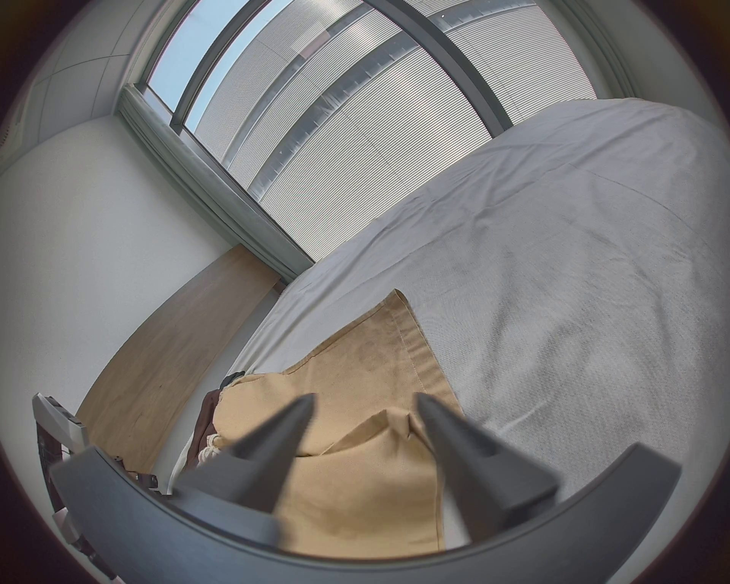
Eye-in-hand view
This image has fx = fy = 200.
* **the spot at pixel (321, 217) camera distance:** 116.0 cm
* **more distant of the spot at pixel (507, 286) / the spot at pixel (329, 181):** the spot at pixel (329, 181)
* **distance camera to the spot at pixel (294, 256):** 124.8 cm
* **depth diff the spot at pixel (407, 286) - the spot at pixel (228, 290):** -72.4 cm
